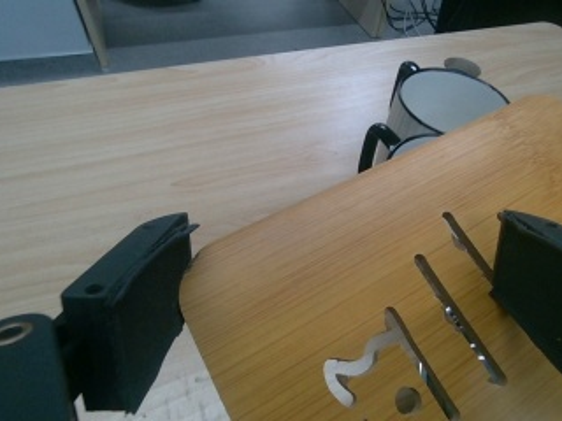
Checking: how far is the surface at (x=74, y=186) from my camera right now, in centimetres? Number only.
33.0

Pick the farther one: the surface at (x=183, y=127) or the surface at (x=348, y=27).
surface at (x=348, y=27)

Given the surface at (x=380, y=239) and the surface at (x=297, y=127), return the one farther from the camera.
surface at (x=297, y=127)

